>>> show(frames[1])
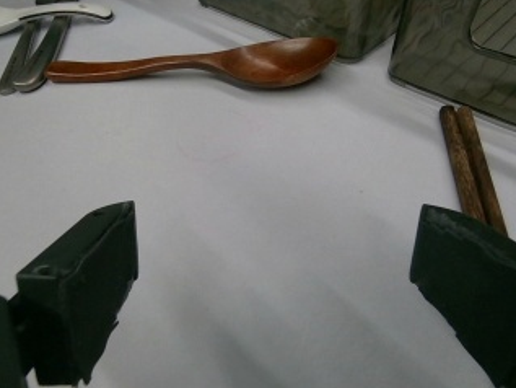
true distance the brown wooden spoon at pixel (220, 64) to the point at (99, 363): 159 mm
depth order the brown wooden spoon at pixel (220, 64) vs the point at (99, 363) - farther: the brown wooden spoon at pixel (220, 64)
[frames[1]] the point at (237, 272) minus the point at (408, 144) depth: -36 mm
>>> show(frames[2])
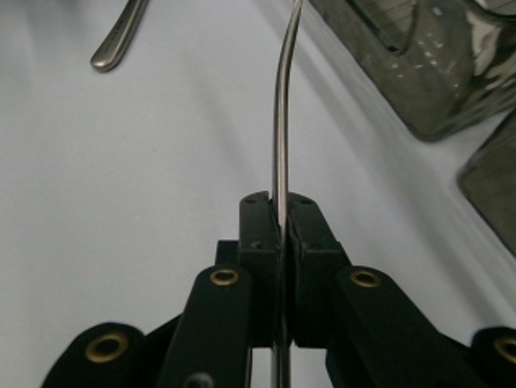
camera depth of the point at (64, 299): 169 mm
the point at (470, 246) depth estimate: 162 mm
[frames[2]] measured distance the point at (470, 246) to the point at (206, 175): 130 mm
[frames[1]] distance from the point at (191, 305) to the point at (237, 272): 20 mm
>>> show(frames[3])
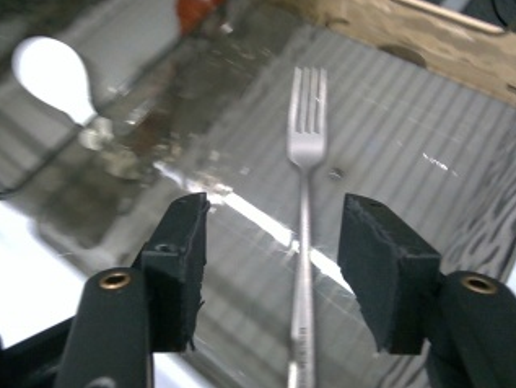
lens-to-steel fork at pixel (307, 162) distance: 224 mm
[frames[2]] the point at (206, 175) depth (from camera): 189 mm
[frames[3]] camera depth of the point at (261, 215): 212 mm
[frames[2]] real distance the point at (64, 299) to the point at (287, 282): 136 mm
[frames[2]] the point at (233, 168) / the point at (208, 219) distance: 31 mm
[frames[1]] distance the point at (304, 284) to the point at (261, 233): 27 mm
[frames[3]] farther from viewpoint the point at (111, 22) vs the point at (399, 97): the point at (111, 22)
